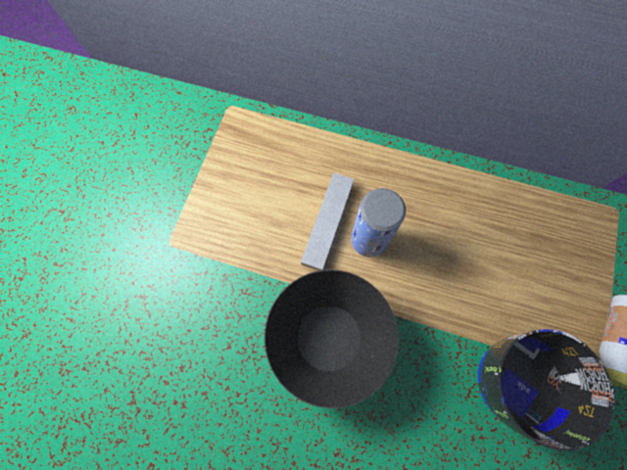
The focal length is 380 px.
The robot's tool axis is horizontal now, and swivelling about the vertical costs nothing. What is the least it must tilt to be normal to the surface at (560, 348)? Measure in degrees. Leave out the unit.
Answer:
6
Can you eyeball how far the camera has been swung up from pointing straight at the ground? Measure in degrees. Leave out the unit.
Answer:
17
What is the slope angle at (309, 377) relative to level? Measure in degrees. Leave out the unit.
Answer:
65
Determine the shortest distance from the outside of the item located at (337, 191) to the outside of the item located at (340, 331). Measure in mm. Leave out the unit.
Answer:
35
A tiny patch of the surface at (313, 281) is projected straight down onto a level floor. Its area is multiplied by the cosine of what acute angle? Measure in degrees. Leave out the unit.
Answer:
70
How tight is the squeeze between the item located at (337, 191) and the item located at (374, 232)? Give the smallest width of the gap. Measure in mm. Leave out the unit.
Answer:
23
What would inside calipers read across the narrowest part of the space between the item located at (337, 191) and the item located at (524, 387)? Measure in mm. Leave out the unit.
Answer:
238
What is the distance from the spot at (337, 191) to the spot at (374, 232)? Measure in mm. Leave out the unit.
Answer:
141
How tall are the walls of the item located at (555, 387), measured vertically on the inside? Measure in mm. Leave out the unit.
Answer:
78
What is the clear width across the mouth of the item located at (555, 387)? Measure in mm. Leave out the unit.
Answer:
123
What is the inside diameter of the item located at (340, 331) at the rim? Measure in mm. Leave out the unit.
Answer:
154
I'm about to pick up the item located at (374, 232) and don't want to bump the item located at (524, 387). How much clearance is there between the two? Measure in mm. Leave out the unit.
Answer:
183
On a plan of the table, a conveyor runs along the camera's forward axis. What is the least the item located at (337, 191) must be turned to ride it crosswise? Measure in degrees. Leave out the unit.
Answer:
71
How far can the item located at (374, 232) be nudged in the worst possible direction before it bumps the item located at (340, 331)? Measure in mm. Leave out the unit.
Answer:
47
